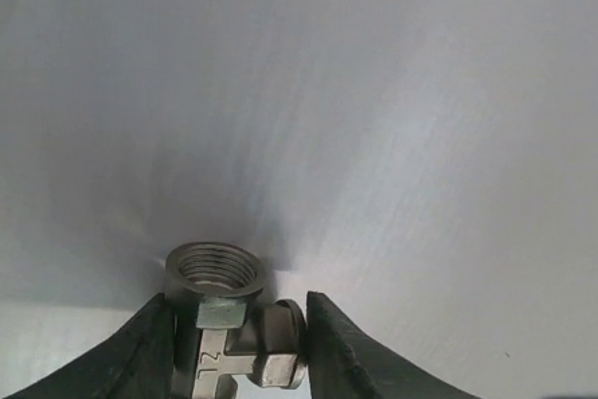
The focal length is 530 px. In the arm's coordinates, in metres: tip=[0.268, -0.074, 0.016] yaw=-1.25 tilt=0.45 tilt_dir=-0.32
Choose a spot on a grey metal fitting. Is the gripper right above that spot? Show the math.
Grey metal fitting: at (217, 344)
Going straight down, the gripper lands at: (239, 305)
Error right in the picture ≈ -0.010 m
Error up in the picture ≈ 0.000 m
Picture right, in the arm's axes = (cos(yaw), sin(yaw)) = (cos(-1.25), sin(-1.25)) = (0.315, -0.949)
Picture up, in the arm's axes = (-sin(yaw), cos(yaw)) = (0.949, 0.315)
Move = error right * picture right + error up * picture up = -0.010 * (0.315, -0.949) + 0.000 * (0.949, 0.315) = (-0.003, 0.009) m
Target = tip + move = (0.268, -0.074) + (-0.003, 0.009) = (0.265, -0.065) m
Length of the move = sqrt((-0.003)^2 + 0.009^2) = 0.009 m
Lined up (within 0.02 m)? 0.009 < 0.02, so yes
